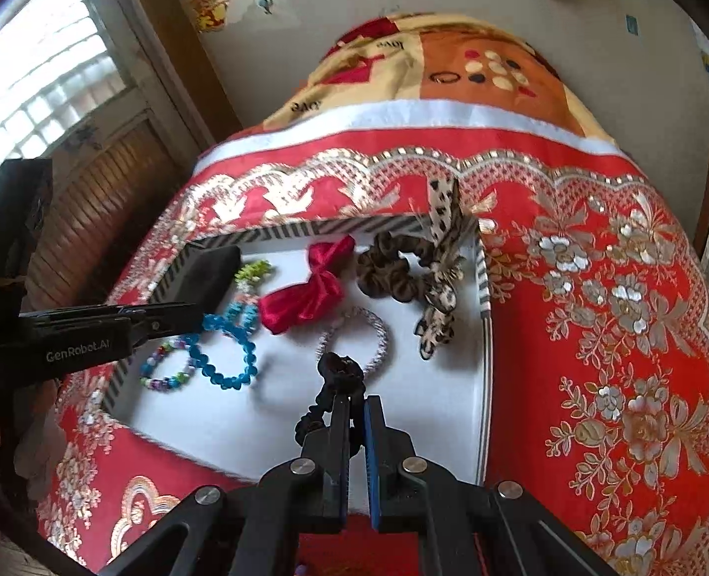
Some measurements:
Which has more distance from the camera: the surface at x=599, y=293 or the surface at x=137, y=391?

surface at x=137, y=391

Which lies at the greater depth: the surface at x=141, y=287 or the surface at x=527, y=344?

surface at x=141, y=287

Depth of the surface at x=421, y=220 from the viewer? Use inches. Round it. Just the number.

10

What depth does the camera see the surface at x=154, y=191 at? Use inches. Round it. Just the number.

24

